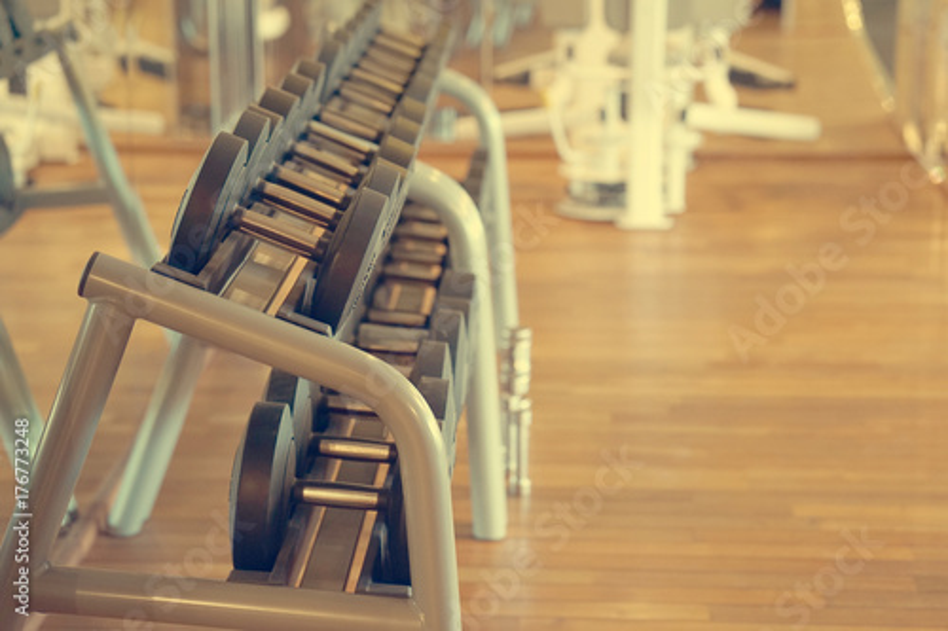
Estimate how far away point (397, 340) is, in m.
4.205
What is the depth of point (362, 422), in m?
3.605
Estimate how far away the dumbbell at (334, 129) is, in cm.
379.7
